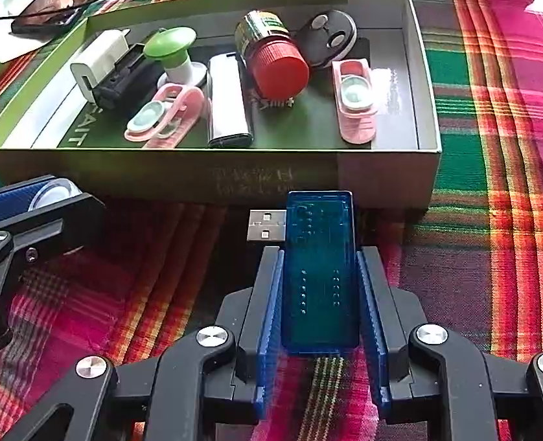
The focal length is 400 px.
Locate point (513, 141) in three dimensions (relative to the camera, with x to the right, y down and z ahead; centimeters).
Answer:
(11.9, -3.6, 16.8)

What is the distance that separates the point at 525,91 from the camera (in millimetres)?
186

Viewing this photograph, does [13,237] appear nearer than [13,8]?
Yes

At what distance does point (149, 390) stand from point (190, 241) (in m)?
0.102

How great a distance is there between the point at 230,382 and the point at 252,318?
0.018 m

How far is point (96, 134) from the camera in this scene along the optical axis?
224 millimetres

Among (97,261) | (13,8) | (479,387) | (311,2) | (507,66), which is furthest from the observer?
(13,8)

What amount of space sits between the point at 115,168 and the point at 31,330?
0.292 feet

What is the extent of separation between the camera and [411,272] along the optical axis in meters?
0.146

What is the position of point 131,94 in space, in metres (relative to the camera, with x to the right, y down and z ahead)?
(-0.087, -0.074, 0.225)

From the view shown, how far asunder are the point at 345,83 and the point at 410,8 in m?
0.068

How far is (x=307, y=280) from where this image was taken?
4.71 inches

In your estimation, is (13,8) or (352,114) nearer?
(352,114)

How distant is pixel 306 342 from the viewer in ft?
0.367

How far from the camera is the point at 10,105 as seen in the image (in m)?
0.206

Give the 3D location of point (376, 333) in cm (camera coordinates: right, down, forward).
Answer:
(2.3, 2.6, 8.4)

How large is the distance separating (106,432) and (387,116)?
7.12 inches

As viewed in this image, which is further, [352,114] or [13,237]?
[352,114]

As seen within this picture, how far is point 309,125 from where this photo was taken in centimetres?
19.7

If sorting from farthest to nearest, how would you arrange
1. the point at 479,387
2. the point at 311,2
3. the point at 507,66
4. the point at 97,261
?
the point at 311,2 > the point at 507,66 > the point at 97,261 > the point at 479,387

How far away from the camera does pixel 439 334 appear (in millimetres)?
80

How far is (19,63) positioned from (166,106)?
26.1cm

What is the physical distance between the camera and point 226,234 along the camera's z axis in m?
0.172
